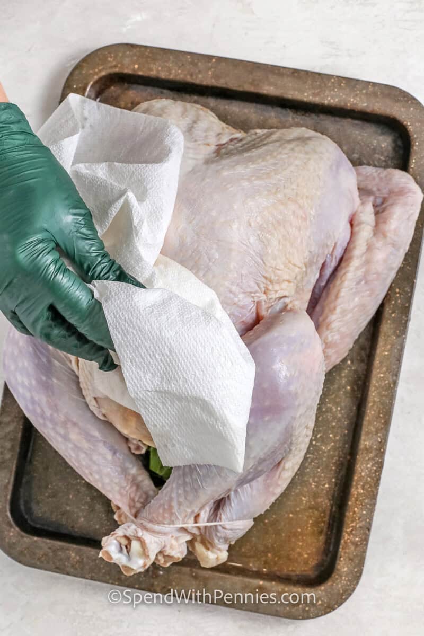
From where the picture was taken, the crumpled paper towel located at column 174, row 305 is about 613 mm away.
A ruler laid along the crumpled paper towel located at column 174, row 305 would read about 255 mm.
